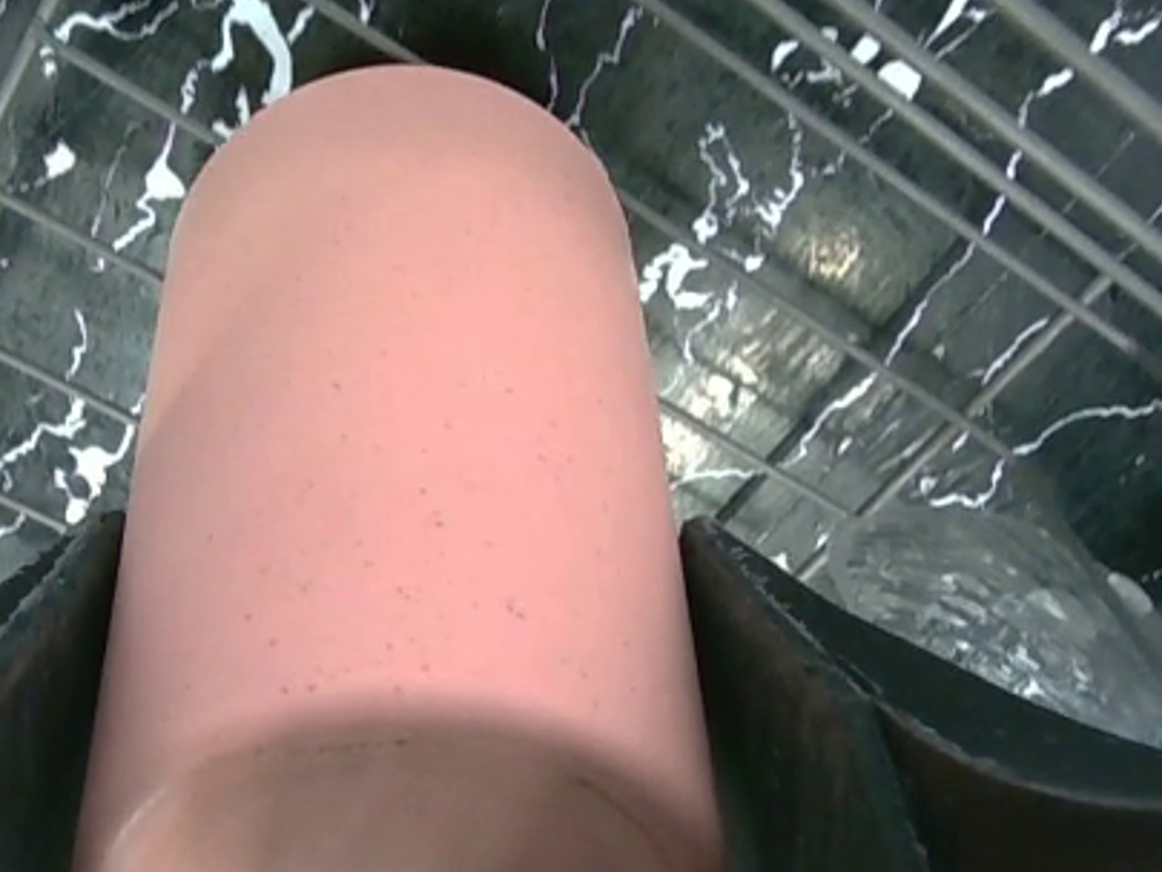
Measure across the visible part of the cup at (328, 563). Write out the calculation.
Physical span ≈ 5.8 cm
Opposite edges: (121, 563), (678, 563)
Span in pixels = 678 − 121 = 557 px
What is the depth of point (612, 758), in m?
0.094
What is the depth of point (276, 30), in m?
0.214
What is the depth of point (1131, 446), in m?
0.260
